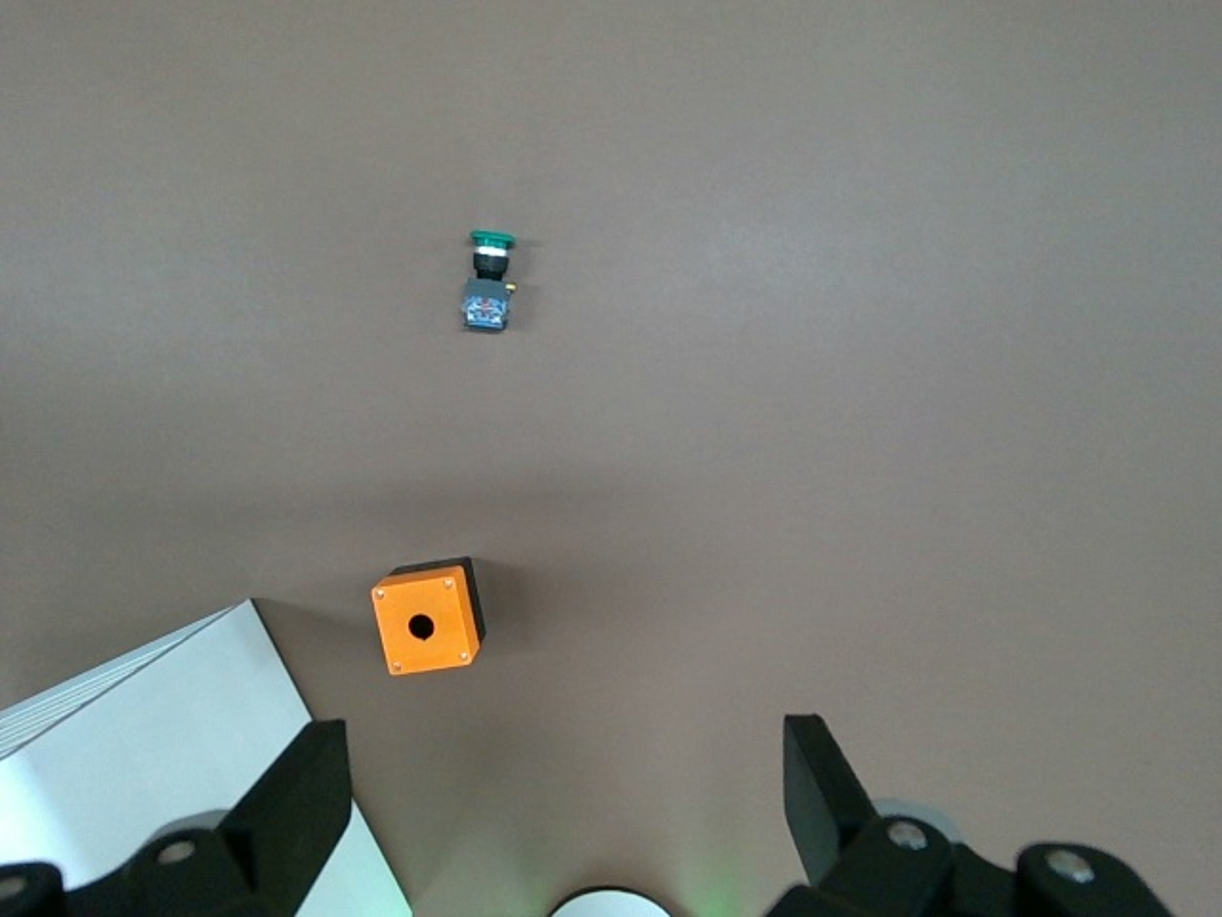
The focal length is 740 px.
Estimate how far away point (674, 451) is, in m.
0.650
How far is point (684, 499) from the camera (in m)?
0.656
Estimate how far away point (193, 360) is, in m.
0.653
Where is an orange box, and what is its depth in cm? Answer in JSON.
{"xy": [426, 606], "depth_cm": 61.4}
